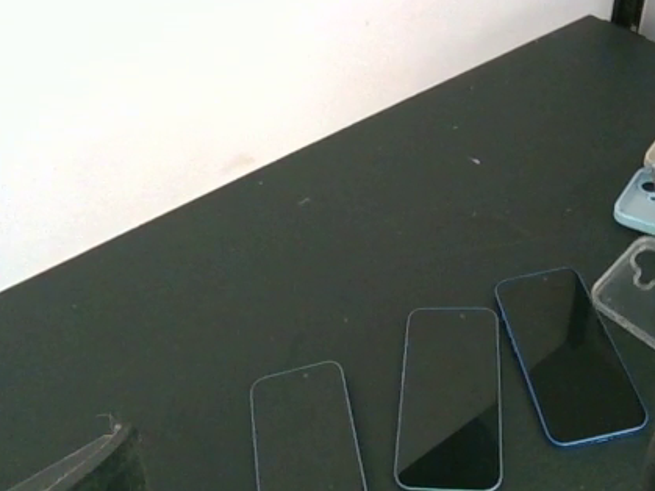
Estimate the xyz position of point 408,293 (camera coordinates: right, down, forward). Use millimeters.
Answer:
(69, 40, 511)

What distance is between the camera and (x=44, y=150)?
54.8 centimetres

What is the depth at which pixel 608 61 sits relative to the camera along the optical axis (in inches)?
27.45

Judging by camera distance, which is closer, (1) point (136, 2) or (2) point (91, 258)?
(1) point (136, 2)

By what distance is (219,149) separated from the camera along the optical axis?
24.85 inches

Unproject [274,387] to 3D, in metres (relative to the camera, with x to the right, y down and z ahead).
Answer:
(-0.039, 0.108, 0.471)

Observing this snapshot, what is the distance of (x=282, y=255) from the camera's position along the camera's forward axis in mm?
568

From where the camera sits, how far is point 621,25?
2.636 feet

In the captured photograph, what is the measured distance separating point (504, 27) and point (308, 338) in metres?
0.464

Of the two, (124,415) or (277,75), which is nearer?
(124,415)

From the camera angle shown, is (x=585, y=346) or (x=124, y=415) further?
(x=124, y=415)

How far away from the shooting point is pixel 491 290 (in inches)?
19.61

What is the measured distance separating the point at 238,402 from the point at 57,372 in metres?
0.162

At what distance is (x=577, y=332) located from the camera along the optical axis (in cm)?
44.9

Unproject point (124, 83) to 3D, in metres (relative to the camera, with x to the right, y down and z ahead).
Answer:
(-0.173, -0.138, 0.547)

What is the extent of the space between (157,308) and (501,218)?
0.317 m

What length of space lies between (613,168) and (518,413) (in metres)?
0.287

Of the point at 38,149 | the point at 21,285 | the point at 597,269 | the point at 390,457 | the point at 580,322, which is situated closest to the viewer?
the point at 390,457

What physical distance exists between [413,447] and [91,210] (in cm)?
37.7

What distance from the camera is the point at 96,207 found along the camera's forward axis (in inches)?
23.70

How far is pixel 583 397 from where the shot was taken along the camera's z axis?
1.352 ft

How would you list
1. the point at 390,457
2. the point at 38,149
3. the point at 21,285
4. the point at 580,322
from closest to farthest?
the point at 390,457
the point at 580,322
the point at 38,149
the point at 21,285

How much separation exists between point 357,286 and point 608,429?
22.8cm
